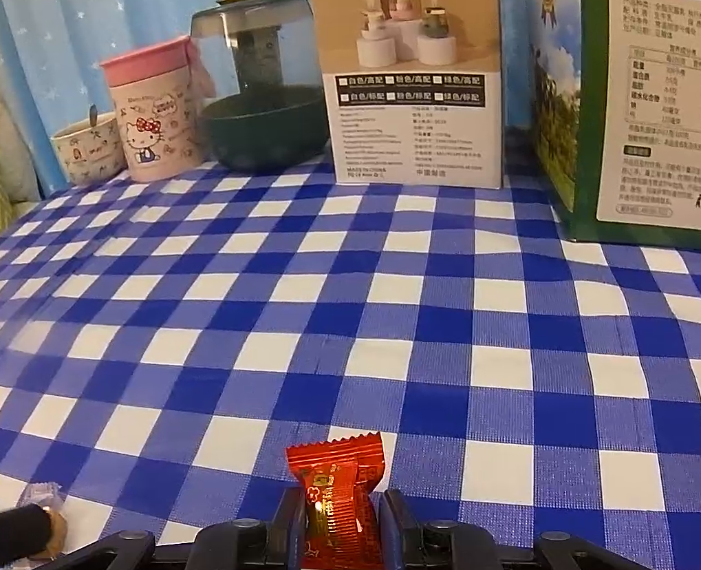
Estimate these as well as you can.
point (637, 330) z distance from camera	9.2 inches.
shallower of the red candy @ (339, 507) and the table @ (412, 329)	The red candy.
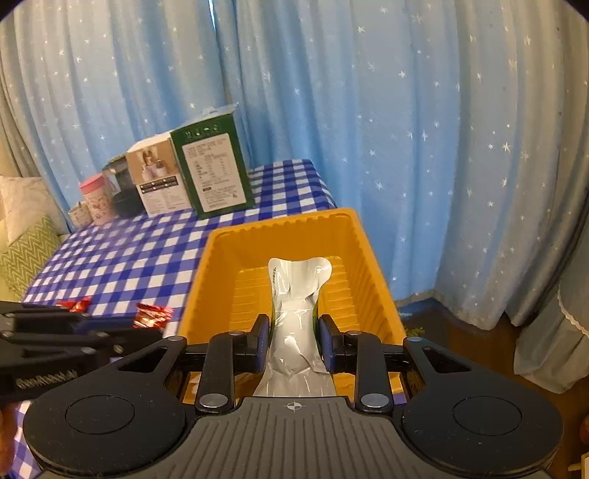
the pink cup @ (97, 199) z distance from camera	25.3 inches.
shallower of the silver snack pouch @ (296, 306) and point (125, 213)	The silver snack pouch @ (296, 306).
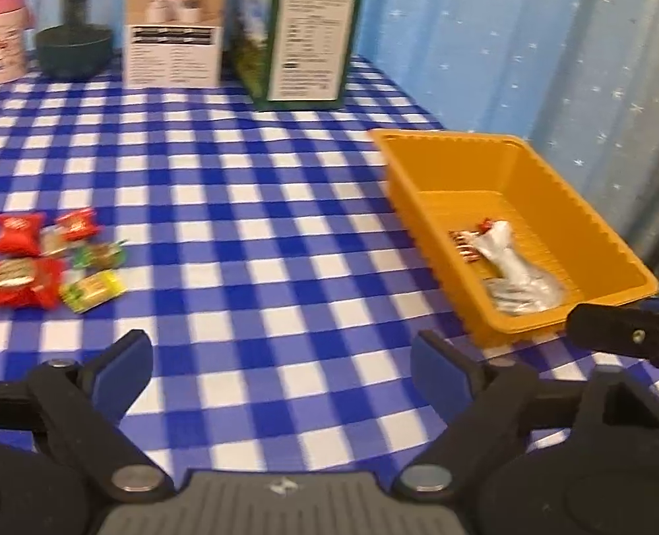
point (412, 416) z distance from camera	13.0 inches.
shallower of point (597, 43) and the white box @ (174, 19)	The white box @ (174, 19).
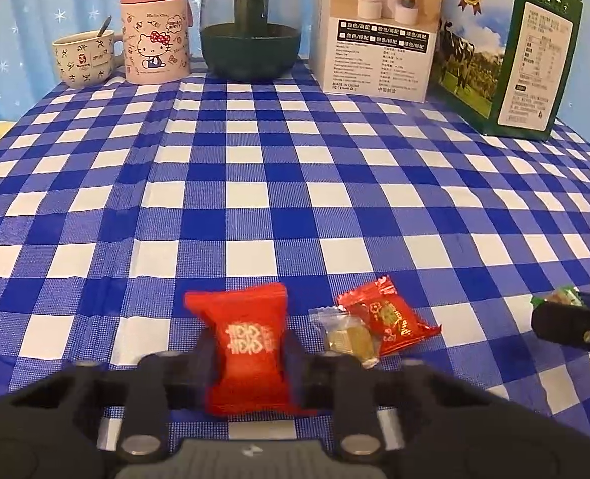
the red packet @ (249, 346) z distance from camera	5.2 inches.
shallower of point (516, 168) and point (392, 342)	Point (392, 342).
